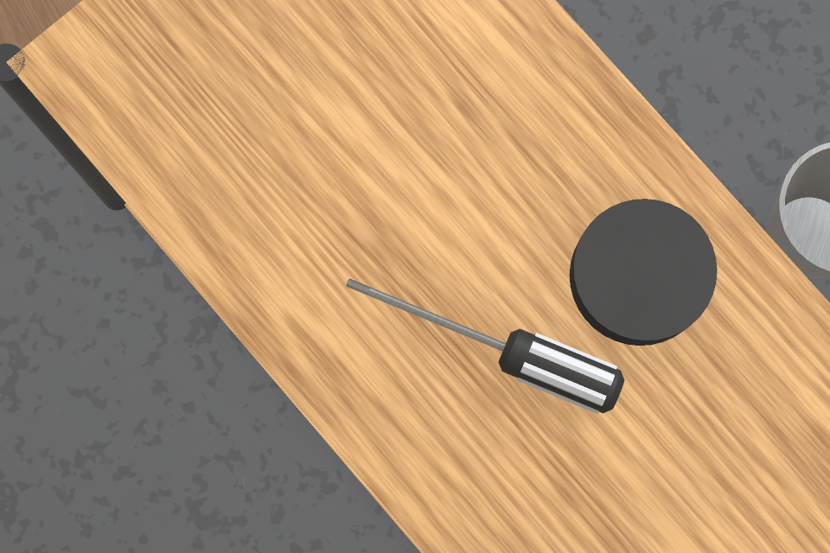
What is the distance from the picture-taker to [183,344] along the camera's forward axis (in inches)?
41.86

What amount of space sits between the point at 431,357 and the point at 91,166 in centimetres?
28.6

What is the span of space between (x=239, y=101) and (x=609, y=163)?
6.44 inches

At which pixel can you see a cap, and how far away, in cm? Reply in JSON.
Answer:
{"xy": [642, 272], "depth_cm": 74.4}

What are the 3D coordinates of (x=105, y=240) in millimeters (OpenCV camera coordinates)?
(-187, -22, 1072)

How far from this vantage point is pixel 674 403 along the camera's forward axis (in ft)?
2.480

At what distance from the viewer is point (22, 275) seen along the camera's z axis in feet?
3.507

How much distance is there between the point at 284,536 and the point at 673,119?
34.5cm

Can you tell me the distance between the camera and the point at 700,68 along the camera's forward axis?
109.1cm

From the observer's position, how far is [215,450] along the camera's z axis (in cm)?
105.4

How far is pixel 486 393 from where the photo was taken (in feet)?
2.481

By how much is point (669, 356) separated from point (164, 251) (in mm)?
403

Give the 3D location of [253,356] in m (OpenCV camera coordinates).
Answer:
(-0.096, 0.048, 1.055)

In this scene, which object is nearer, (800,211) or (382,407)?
(382,407)

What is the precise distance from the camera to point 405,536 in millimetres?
1047

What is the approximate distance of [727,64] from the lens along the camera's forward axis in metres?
1.091

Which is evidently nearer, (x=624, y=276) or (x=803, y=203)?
(x=624, y=276)
